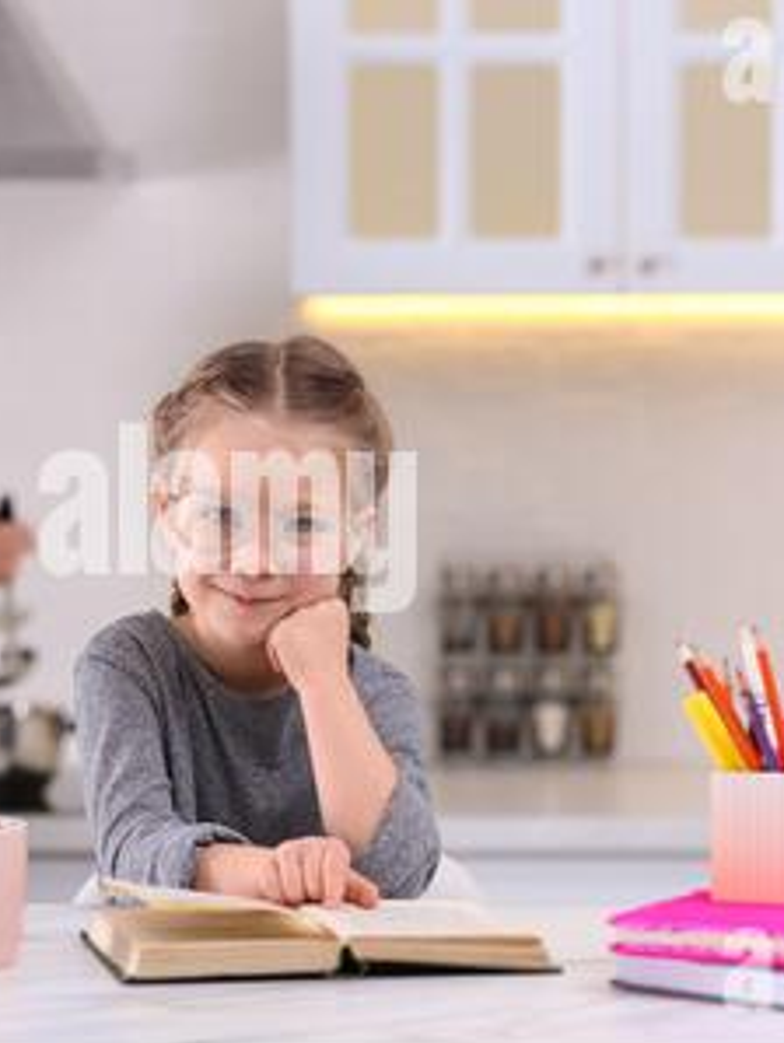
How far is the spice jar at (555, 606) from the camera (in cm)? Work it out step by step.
Opposite edges: (554, 570), (547, 655)
Physical size across the view ≈ 12.1 cm
Size in the image = √((554 - 547)² + (655 - 570)²) = 85 px
Focal length ≈ 2520 px
Distance = focal length · physical size / size in the image = 2520 · 12.1 / 85 = 358.7 cm
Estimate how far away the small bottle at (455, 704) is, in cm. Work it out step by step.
Opposite edges: (455, 662), (455, 757)
Physical size across the view ≈ 13.5 cm
Size in the image = 757 - 662 = 95 px
Distance = focal length · physical size / size in the image = 2520 · 13.5 / 95 = 358.1 cm
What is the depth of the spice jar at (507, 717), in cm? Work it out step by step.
Opposite edges: (504, 666), (504, 758)
Physical size across the view ≈ 13.0 cm
Size in the image = 758 - 666 = 92 px
Distance = focal length · physical size / size in the image = 2520 · 13.0 / 92 = 356.1 cm
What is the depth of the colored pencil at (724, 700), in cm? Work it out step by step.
Opposite edges: (686, 646), (759, 768)
Physical size across the view ≈ 8.5 cm
Size in the image = √((759 - 686)² + (768 - 646)²) = 142 px
Distance = focal length · physical size / size in the image = 2520 · 8.5 / 142 = 150.8 cm
